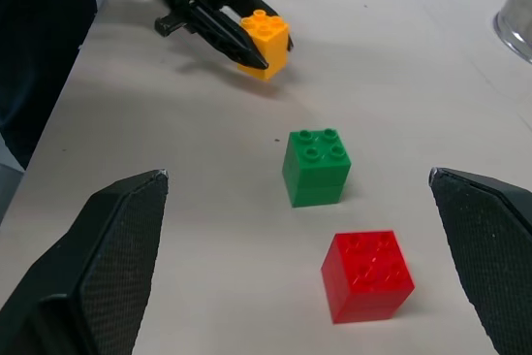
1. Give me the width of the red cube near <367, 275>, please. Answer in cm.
4.3 cm wide.
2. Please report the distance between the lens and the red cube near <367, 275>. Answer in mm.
The red cube near <367, 275> sits about 174 mm away.
